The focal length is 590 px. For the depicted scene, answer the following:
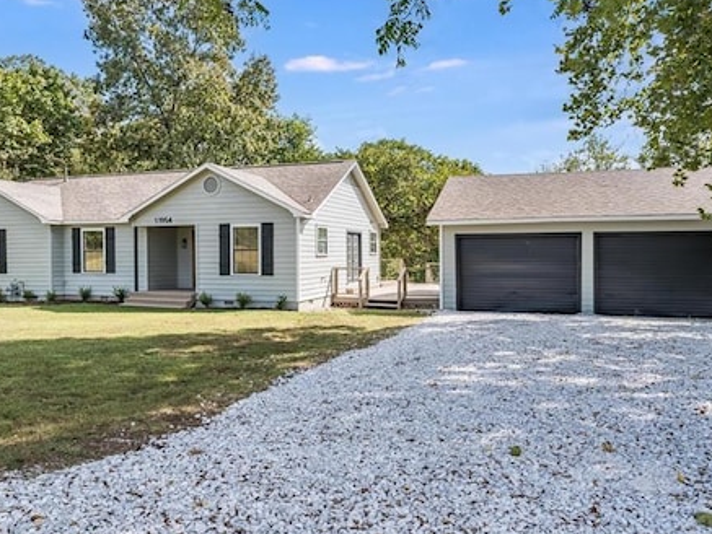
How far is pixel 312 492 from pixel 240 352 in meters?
5.85

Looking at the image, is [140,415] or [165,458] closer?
[165,458]

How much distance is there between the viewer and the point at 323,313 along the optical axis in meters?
15.6

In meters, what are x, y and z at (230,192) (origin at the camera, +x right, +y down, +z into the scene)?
(-3.56, -2.09, 16.56)

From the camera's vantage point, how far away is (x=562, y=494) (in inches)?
153

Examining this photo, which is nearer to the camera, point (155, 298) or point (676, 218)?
point (676, 218)

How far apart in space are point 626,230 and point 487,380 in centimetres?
936

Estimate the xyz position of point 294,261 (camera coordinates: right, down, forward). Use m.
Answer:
(-1.69, -0.15, 15.94)

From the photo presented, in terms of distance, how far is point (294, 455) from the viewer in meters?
4.59

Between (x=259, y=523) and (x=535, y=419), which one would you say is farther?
(x=535, y=419)

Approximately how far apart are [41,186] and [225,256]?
8.62 meters

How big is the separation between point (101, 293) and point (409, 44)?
1464 cm

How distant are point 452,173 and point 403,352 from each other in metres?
21.5

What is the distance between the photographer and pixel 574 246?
593 inches

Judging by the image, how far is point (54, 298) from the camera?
60.5 feet

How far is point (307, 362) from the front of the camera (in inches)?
341

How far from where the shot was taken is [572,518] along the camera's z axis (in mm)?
3543

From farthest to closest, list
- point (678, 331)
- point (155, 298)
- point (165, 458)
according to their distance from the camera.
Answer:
1. point (155, 298)
2. point (678, 331)
3. point (165, 458)

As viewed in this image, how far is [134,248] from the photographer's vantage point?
58.8ft

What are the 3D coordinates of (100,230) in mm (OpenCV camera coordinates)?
(-8061, -1152, 18249)

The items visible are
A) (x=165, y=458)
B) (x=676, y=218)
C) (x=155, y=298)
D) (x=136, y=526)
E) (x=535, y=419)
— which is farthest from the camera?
(x=155, y=298)

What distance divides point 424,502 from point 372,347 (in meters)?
6.01

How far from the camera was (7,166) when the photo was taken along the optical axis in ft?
78.0
